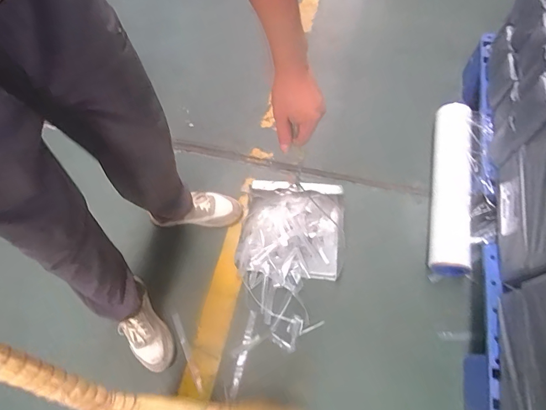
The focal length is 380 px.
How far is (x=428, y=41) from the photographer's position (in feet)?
4.431

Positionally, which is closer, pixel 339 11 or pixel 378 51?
pixel 378 51

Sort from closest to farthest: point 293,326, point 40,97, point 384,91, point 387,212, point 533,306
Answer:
point 40,97
point 533,306
point 293,326
point 387,212
point 384,91

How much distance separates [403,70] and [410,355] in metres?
0.982

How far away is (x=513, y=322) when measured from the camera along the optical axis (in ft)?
2.531

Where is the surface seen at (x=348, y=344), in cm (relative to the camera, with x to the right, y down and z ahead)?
(21.2, 38.9, 104.1)

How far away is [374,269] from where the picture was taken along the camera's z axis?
3.526 feet

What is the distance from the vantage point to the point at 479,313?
0.931 m

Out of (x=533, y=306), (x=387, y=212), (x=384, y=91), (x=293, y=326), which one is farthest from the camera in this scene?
(x=384, y=91)

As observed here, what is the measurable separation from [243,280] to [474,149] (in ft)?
2.416

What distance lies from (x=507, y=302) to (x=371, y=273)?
1.147 ft

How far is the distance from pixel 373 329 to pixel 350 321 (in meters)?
0.066

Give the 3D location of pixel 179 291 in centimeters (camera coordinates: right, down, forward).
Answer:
(-26.1, 24.5, 106.5)

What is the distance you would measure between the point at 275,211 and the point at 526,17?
2.514ft

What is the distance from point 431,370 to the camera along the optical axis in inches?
37.56

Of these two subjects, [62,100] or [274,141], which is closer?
[62,100]

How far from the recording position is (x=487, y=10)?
4.406 feet

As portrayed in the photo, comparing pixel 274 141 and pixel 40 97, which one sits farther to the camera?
pixel 274 141

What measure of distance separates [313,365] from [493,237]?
0.582 m

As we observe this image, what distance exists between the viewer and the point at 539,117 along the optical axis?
31.05 inches

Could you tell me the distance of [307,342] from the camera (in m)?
1.061

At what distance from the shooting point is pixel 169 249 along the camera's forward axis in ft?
3.723

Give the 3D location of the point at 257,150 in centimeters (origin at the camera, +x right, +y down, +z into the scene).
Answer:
(-4.7, -17.3, 120.5)
